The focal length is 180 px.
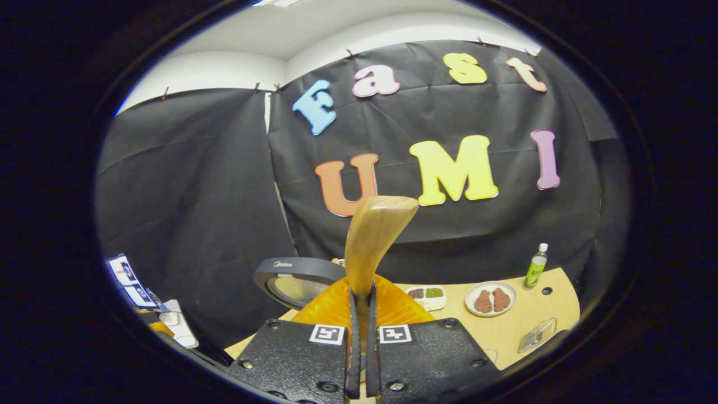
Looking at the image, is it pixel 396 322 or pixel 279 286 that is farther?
pixel 279 286

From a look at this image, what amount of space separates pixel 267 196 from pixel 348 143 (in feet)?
1.64

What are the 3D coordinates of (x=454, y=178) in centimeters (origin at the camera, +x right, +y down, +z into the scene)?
(39.9, -13.6, 68.8)

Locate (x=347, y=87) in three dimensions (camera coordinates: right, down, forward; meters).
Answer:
(-0.068, -0.707, 0.748)

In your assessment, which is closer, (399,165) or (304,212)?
(399,165)

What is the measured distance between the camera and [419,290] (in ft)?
2.07

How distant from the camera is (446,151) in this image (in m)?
0.68

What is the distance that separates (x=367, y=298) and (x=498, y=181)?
0.79m

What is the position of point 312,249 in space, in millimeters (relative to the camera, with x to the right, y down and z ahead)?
(-249, 254, 892)

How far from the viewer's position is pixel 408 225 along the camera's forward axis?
30.79 inches

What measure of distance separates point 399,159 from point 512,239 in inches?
27.38

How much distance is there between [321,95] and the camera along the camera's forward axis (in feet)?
2.50

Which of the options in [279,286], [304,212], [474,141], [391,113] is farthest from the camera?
[304,212]

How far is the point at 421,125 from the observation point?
687mm

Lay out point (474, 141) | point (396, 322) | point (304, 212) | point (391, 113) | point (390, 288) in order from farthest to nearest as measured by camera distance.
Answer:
point (304, 212) → point (391, 113) → point (474, 141) → point (390, 288) → point (396, 322)

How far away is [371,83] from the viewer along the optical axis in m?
0.70

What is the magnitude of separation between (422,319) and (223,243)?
3.759 ft

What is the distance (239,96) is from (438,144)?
3.942 ft

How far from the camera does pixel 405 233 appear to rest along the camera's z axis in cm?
79.0

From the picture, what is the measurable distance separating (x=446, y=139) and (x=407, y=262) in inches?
26.02

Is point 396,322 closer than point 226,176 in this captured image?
Yes

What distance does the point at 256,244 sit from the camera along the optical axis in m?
0.83

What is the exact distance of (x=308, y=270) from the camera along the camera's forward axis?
0.831 feet
